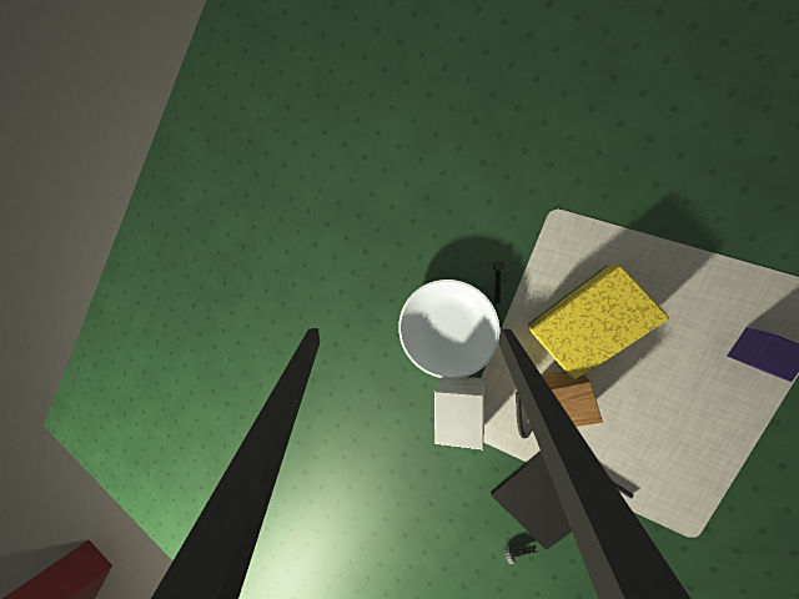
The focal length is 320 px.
can u tell if the tile located at (534, 502) is left or right of gripper
Right!
Is the cube located at (576, 397) within a radius of 54 centimeters around the gripper fingertips? Write 1 for yes and 0 for no.
1
Tell me how much farther the gripper must advance to line up with the cube located at (767, 353). (Unit: cm)
Around 13.7 centimeters to go.
The bowl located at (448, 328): left or right of the hand?
Right.
Project the fingertip-to-bolt located at (497, 282) vector onto the approach axis: how long is it, in cm?
24.9 centimeters from the fingertips.
teleop check: sideways distance from claw to the block located at (460, 412), in cm?
Around 6.7 centimeters right.
